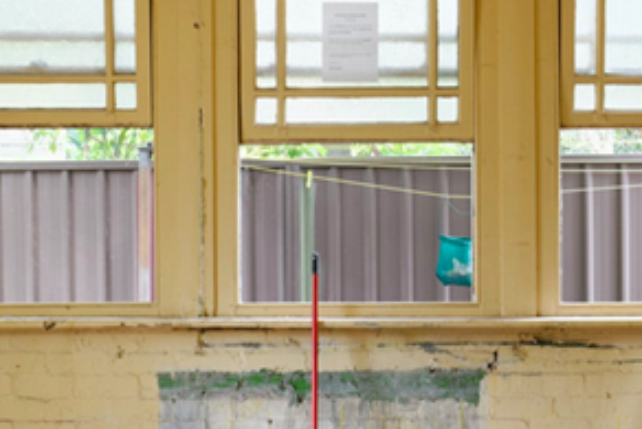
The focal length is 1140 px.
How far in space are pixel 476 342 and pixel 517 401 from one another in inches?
10.2

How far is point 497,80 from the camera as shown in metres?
4.11

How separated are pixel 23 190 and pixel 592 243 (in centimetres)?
230

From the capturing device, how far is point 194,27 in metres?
4.10

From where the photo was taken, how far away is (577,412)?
13.2ft

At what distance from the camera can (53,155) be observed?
4530mm

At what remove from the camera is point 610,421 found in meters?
4.03

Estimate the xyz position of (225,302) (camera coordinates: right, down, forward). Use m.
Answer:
(-0.34, 0.32, 4.09)

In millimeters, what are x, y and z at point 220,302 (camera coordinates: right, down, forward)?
(-359, 317, 4092)

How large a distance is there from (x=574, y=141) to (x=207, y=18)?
4.76ft

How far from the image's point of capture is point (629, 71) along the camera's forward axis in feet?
13.6

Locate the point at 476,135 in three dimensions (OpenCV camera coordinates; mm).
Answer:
(559, -284, 4119)

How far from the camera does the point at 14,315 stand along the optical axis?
4.11 meters

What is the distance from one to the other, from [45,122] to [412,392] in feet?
5.35

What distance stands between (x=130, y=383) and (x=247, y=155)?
948 mm

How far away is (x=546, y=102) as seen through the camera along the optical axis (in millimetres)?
4113

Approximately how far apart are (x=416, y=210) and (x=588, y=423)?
106cm

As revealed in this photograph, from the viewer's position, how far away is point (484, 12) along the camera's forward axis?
4.12 metres
